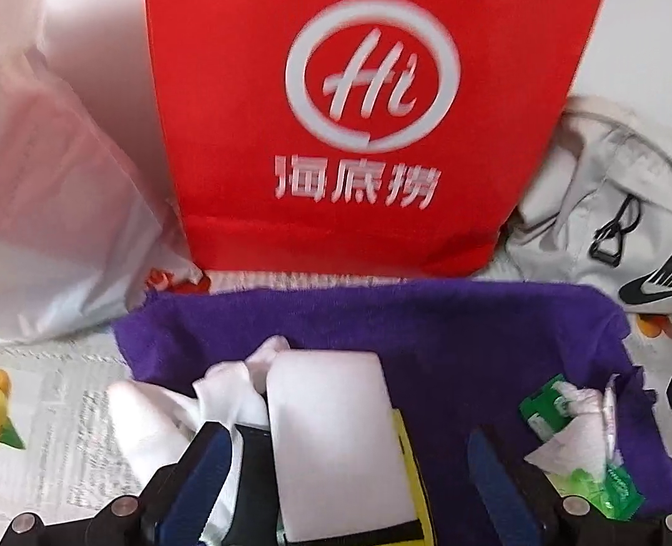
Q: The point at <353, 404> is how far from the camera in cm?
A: about 15.6 cm
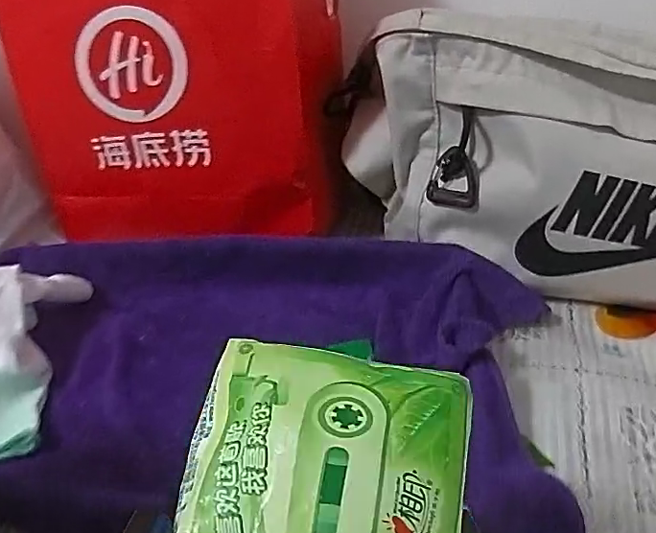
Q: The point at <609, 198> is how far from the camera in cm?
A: about 33.4 cm
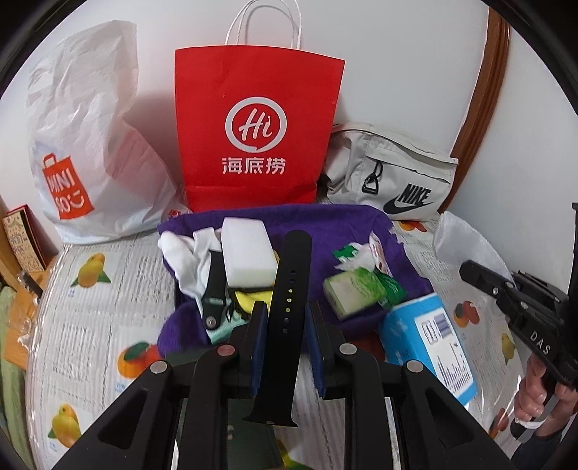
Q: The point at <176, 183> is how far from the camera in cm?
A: about 33.5 cm
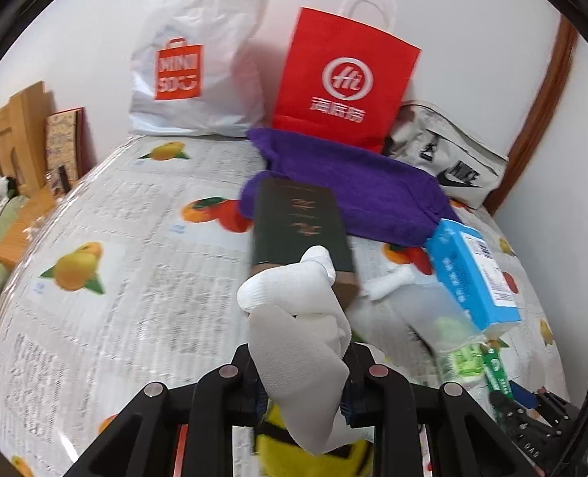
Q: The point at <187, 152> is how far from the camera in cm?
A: about 35.9 cm
